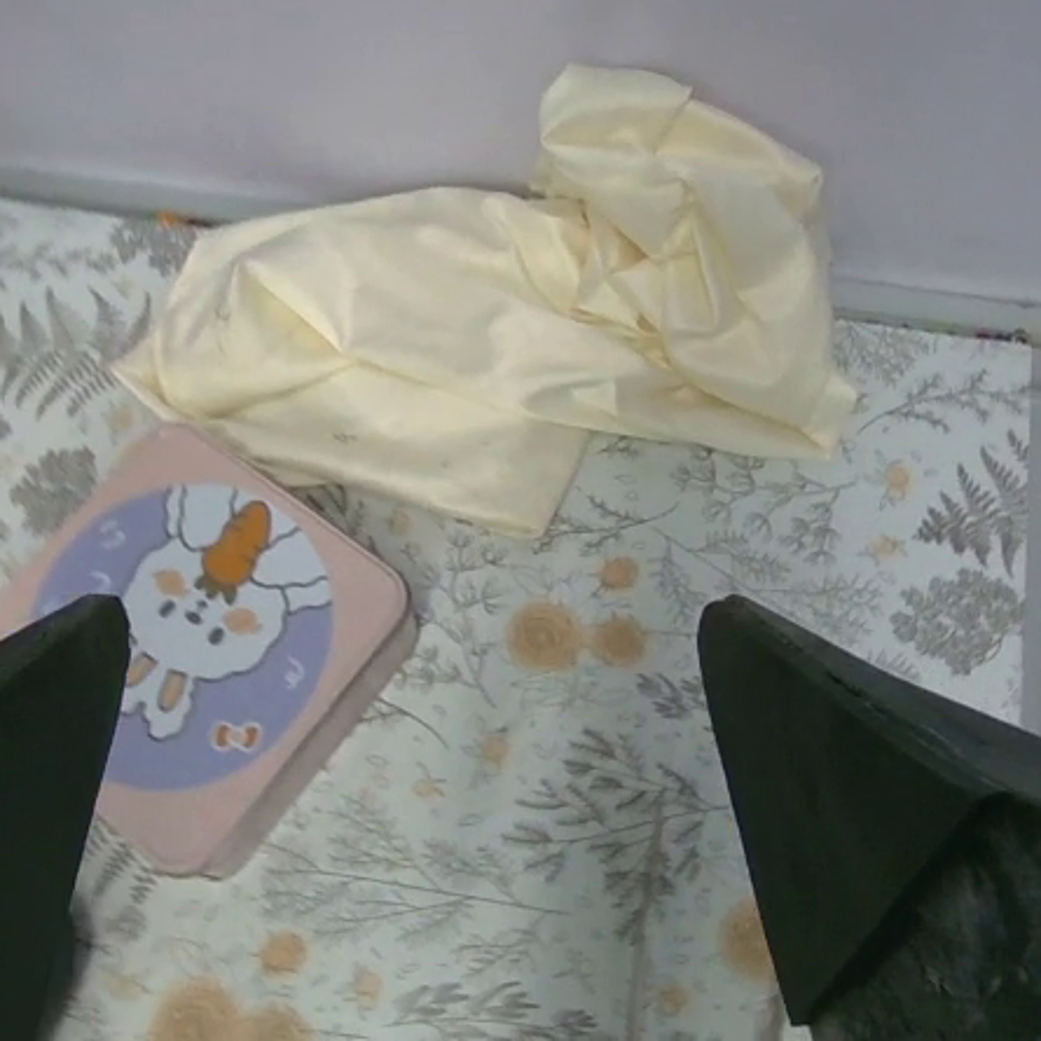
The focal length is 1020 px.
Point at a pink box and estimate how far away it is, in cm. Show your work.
Pixel: (267, 607)
Edges: (59, 530), (323, 762)
Size in pixels = √((323 − 59)² + (762 − 530)²) = 351 px
True size ≈ 19.1 cm
Distance from the camera = focal length × true size / size in pixels = 1020 × 19.1 / 351 = 55.5 cm
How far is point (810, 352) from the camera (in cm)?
53.5
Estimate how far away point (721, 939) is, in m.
0.49
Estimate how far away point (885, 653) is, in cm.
53.3
